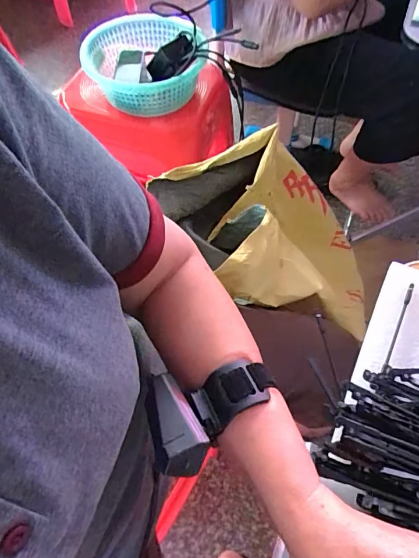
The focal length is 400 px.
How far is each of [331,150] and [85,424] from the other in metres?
1.386

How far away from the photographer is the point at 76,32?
1.989 meters

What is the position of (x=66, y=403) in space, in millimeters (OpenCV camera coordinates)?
(-72, 63, 200)

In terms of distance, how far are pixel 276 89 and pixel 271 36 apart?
0.358 ft

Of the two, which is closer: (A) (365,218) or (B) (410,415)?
(B) (410,415)

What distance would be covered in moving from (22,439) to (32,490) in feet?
0.083

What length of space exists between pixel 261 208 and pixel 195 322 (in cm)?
34.7

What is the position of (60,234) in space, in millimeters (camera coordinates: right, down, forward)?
(-77, -23, 205)

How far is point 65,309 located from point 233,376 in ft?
0.424

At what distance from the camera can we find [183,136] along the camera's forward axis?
0.768 metres

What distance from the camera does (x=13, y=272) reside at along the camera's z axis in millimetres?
188

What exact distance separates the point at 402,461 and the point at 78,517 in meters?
0.202

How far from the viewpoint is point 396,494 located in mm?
255

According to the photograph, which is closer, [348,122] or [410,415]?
[410,415]

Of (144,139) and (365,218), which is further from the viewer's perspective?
(365,218)

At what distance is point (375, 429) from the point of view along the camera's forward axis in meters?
0.268

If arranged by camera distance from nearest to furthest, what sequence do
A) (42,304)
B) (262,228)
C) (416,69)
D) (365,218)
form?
(42,304) → (262,228) → (416,69) → (365,218)

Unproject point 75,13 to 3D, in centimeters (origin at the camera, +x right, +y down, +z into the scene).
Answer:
(-66.6, -132.5, 197.2)

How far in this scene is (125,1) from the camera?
2037 millimetres

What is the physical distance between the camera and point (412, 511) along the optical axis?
25.1 centimetres

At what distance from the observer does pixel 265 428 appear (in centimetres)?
26.1

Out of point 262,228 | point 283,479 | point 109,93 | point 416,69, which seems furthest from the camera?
point 109,93

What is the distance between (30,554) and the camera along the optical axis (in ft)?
0.609
